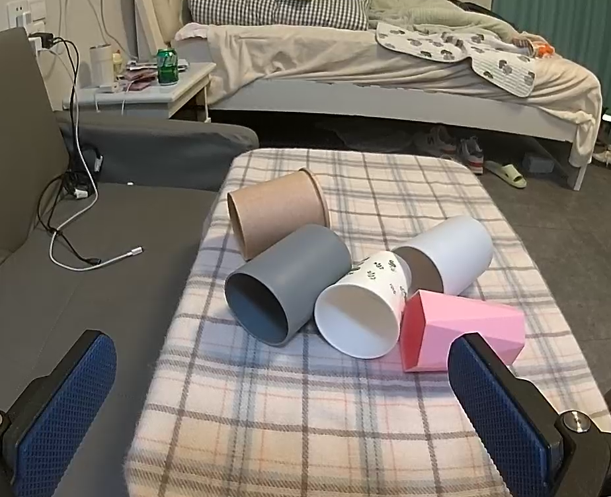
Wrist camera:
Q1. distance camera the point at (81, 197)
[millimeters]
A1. 890 millimeters.

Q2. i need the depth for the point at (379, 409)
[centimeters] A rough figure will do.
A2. 29 centimeters.

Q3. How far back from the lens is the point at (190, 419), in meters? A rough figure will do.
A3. 0.28 meters.

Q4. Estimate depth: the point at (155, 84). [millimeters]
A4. 1147 millimeters.

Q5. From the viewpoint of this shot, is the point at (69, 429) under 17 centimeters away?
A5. Yes.

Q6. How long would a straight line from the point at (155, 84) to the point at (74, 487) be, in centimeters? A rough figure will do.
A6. 114 centimeters.

